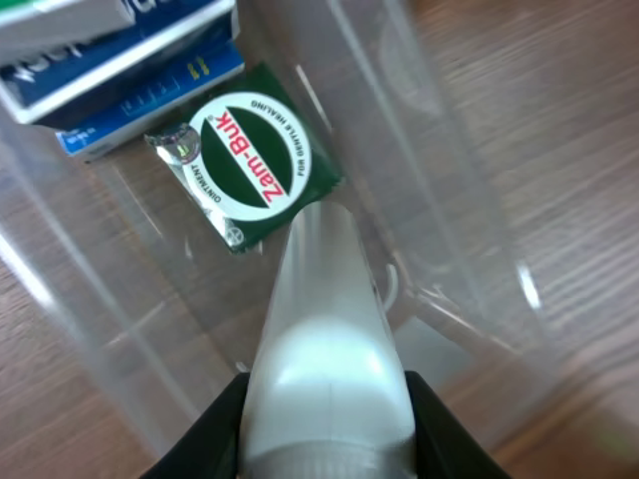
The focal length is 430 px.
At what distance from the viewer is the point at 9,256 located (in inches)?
8.01

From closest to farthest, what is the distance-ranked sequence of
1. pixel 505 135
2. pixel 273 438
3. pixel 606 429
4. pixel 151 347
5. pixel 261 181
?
pixel 273 438 → pixel 261 181 → pixel 151 347 → pixel 505 135 → pixel 606 429

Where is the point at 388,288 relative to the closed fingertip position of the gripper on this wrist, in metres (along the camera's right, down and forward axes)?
(0.037, -0.007, 0.148)

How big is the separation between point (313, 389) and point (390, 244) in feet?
0.601

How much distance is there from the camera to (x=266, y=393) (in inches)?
2.58

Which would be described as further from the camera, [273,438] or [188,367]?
[188,367]

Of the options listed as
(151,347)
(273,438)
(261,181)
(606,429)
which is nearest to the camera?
(273,438)

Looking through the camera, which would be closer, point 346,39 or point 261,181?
point 261,181

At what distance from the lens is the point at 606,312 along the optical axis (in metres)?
0.276

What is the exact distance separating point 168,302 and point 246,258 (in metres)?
0.045

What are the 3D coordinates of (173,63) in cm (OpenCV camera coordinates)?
(-5.5, -6.7, 16.4)

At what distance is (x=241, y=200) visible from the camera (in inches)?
7.45

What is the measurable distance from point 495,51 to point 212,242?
0.622 ft

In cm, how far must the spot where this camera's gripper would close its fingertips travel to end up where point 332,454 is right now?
3.5

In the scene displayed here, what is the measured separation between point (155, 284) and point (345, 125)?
127 mm

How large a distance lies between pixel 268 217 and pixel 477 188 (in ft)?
0.422

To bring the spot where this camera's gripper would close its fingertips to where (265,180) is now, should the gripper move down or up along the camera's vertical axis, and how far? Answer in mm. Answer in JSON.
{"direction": "up", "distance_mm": 60}

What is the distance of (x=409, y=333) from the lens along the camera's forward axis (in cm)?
24.8

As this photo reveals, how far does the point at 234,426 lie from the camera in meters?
0.072

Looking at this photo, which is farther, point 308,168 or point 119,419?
point 119,419

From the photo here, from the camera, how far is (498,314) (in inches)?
10.21

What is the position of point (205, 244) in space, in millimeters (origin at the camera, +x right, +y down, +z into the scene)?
(-57, 2, 220)

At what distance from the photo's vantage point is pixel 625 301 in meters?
0.278

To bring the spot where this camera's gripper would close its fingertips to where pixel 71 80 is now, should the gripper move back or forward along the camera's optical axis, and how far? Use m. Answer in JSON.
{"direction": "forward", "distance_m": 0.039}

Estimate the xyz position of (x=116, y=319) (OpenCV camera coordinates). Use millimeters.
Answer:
(-100, 40, 216)

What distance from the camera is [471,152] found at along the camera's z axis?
24.4 cm

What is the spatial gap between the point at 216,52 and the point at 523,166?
0.183 m
